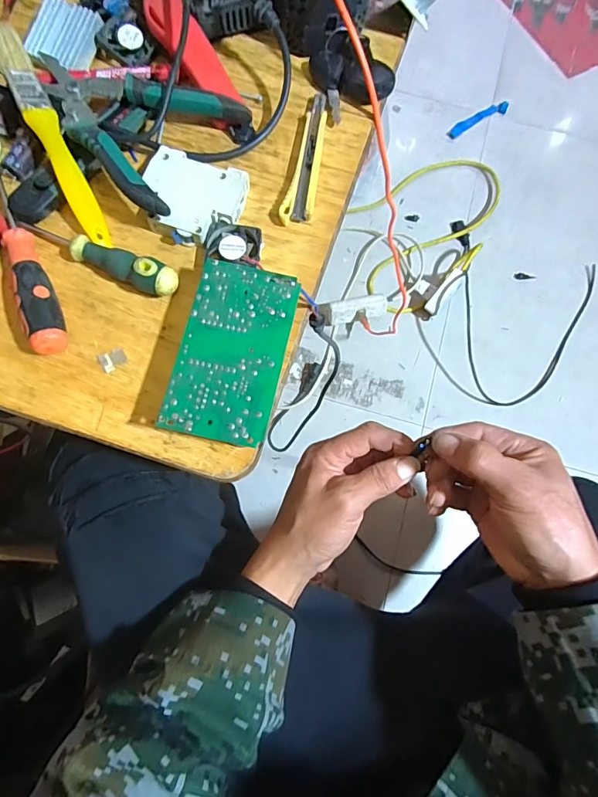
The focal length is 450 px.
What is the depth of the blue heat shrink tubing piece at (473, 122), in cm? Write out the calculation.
Edge pixels: (446, 135), (509, 104)
Actual size across the line of sight ~ 16.9 cm
Apparent size = sqrt((509 - 446)**2 + (135 - 104)**2) = 70 px
Depth = focal length * actual size / apparent size = 450 * 16.9 / 70 = 108.6 cm
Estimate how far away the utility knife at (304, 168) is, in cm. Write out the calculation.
Edge pixels: (323, 95), (287, 225)
Actual size across the line of sight ~ 11.2 cm
Apparent size = sqrt((323 - 287)**2 + (225 - 95)**2) = 135 px
Depth = focal length * actual size / apparent size = 450 * 11.2 / 135 = 37.3 cm
